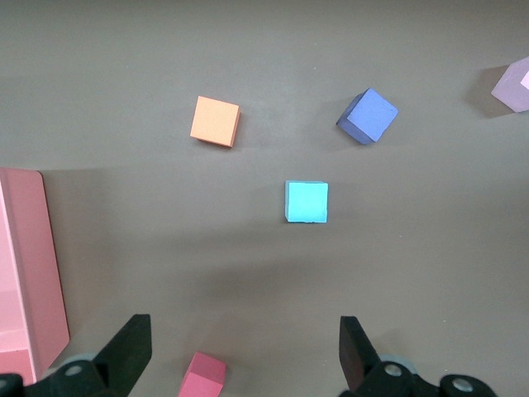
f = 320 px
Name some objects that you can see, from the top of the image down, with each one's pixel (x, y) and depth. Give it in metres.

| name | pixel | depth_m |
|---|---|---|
| blue cube | [369, 114] | 0.479 |
| orange cube | [215, 121] | 0.466 |
| blue cube | [305, 201] | 0.487 |
| light pink box | [34, 332] | 0.460 |
| light pink box | [205, 375] | 0.518 |

